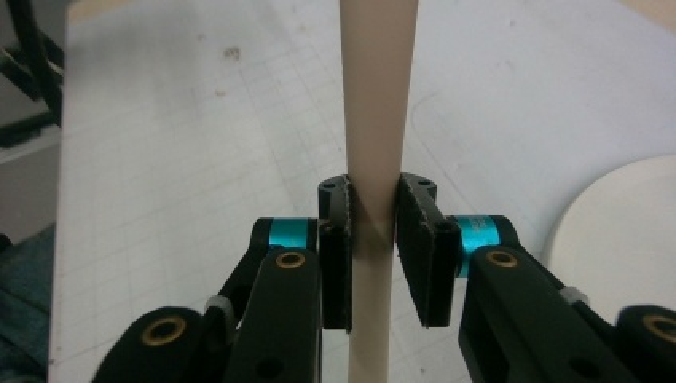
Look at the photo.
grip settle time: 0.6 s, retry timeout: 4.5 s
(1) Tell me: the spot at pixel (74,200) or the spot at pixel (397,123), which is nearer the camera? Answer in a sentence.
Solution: The nearer to the camera, of the spot at pixel (74,200) and the spot at pixel (397,123), is the spot at pixel (397,123).
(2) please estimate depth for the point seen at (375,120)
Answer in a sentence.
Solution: Seen from the camera, the point seen at (375,120) lies at a depth of 8.2 centimetres.
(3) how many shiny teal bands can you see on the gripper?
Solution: There are two teal bands, one on each side.
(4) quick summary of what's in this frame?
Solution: A black gripper with teal bands is closed on a long beige stick-like object over a white surface with a faint grid, with part of a round white object at the right edge.
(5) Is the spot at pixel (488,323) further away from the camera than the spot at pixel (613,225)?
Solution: Nope.
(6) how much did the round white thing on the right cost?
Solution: Can't tell its price from the photo.
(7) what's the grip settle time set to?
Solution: The grip settle time is 0.6 s.
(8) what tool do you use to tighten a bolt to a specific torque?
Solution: A torque wrench.
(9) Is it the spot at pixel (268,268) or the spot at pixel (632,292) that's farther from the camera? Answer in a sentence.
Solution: Of the two, the spot at pixel (268,268) and the spot at pixel (632,292), the farther is the spot at pixel (632,292).
